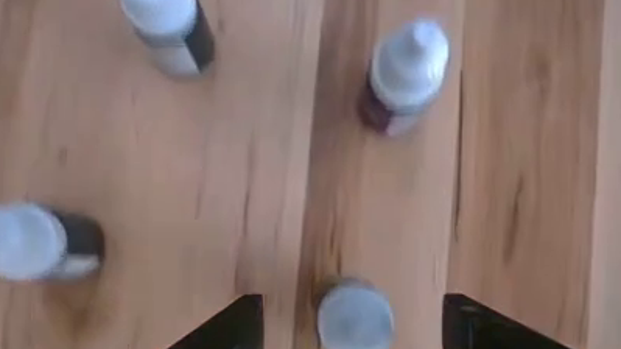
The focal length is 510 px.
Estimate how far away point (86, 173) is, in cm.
14.9
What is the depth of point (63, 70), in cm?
15.2
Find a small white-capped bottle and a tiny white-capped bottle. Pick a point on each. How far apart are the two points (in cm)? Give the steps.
Small white-capped bottle: at (162, 7), depth ≈ 11.6 cm
Tiny white-capped bottle: at (24, 242), depth ≈ 10.9 cm
Offset in the image plane ≈ 6.1 cm
Depth offset = 11.6 - 10.9 = 0.7 cm
Total distance = sqrt(offset in the image plane^2 + depth offset^2) = sqrt(6.1^2 + 0.7^2) = 6.1 cm
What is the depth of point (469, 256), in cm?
15.2
